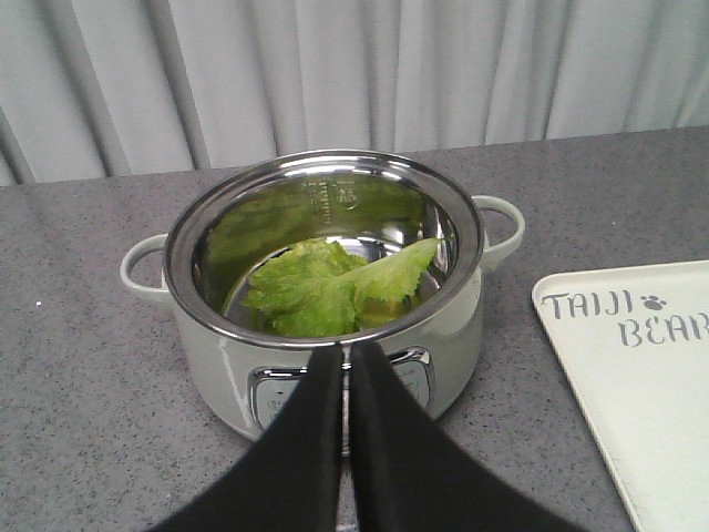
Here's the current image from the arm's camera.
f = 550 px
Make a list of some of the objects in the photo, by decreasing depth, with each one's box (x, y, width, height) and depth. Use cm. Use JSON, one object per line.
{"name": "silver metal pot", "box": [120, 150, 404, 288], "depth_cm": 50.0}
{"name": "white cutting board", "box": [532, 260, 177, 272], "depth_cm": 46.6}
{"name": "green lettuce leaf", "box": [243, 238, 196, 99], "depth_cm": 44.5}

